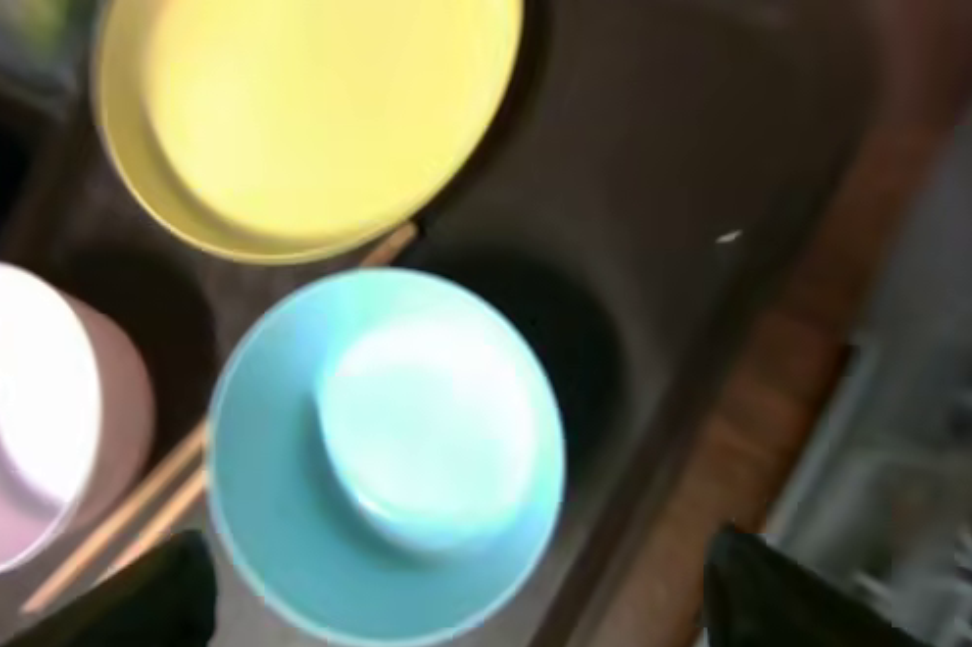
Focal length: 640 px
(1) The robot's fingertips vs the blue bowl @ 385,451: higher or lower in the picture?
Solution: lower
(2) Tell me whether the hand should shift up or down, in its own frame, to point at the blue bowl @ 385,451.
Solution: down
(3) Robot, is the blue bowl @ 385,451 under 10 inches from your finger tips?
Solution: yes
